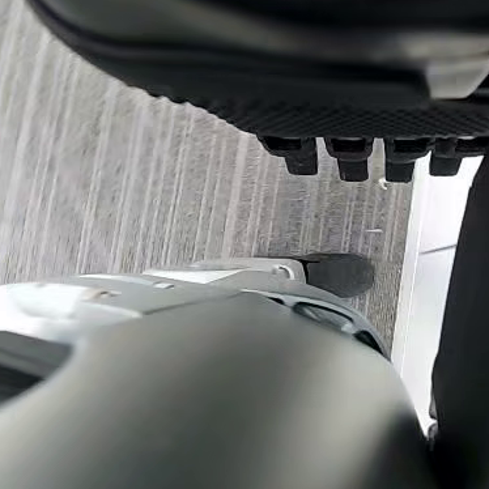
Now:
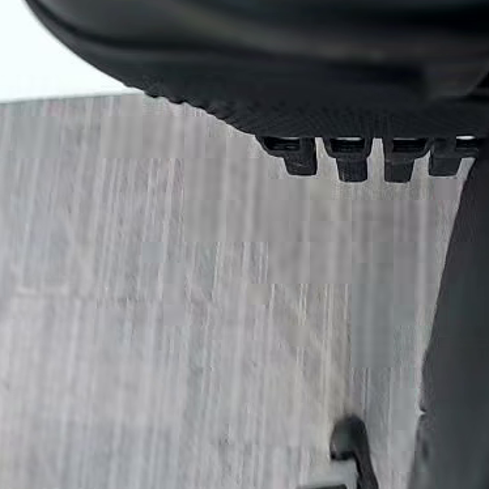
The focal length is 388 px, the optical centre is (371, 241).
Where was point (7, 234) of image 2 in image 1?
out of view
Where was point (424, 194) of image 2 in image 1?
hidden
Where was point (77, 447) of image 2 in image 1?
out of view
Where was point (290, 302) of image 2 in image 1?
[88, 207]
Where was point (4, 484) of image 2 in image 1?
out of view
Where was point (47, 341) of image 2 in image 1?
out of view
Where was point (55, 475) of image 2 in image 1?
out of view
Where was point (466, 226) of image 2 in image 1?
on the gripper
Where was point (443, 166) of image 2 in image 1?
on the gripper
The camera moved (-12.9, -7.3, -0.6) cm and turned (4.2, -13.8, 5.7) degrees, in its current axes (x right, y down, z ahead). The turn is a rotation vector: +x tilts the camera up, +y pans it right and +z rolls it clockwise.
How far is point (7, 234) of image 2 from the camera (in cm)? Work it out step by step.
Same point in image 1: out of view, so can't triangulate
Depth ≈ 75.8 cm
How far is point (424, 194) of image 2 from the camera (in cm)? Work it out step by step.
Same point in image 1: hidden, so can't triangulate
Depth ≈ 64.1 cm
